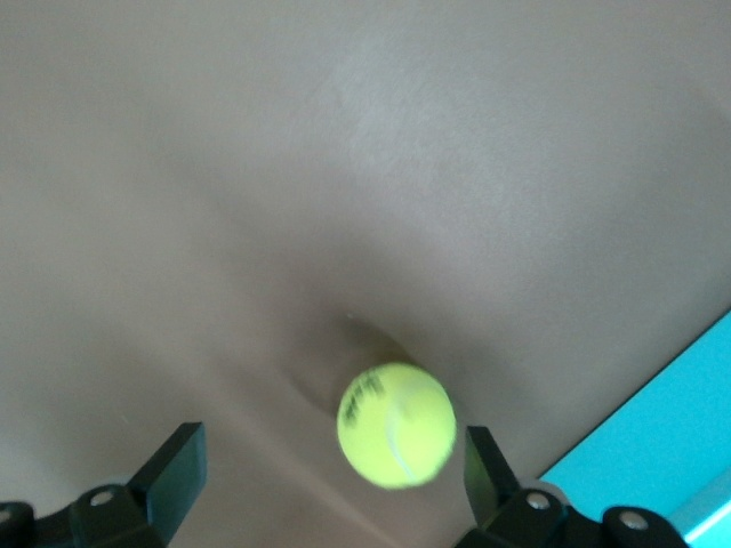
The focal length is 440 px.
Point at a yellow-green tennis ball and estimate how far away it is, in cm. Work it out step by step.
Pixel: (396, 425)
Opposite edges: (376, 368), (415, 485)
Span in the image = √((415 − 376)² + (485 − 368)²) = 123 px
Actual span ≈ 6.4 cm
Depth = focal length × actual span ÷ span in the image = 440 × 6.4 ÷ 123 = 22.9 cm
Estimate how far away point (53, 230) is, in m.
0.277
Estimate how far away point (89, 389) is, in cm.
29.6
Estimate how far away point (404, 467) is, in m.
0.225
